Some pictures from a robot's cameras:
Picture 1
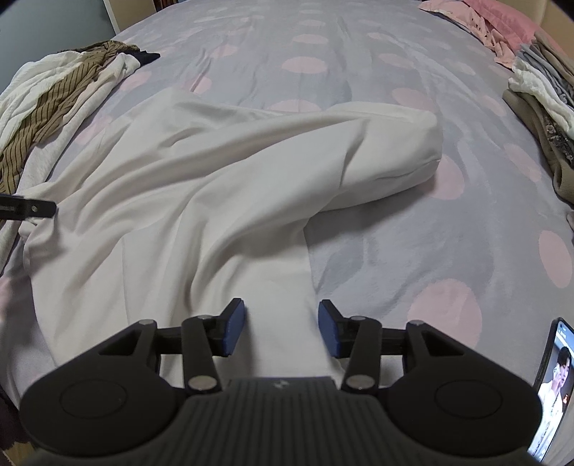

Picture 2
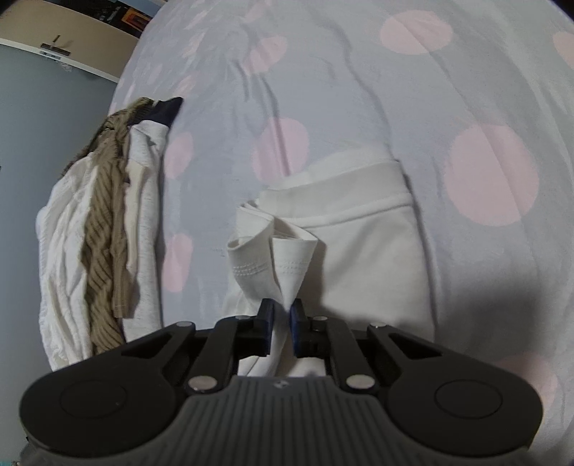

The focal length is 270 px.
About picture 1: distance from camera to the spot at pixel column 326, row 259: 20.1 centimetres
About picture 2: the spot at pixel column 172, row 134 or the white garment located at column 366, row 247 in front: The white garment located at column 366, row 247
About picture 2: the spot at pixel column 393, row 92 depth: 17.9 centimetres
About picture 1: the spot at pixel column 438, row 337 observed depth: 7.5 centimetres
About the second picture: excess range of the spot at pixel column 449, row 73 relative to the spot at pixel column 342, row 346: 7.2 centimetres
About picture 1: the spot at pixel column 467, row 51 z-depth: 46.3 centimetres
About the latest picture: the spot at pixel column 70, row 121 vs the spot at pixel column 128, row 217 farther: The spot at pixel column 70, row 121
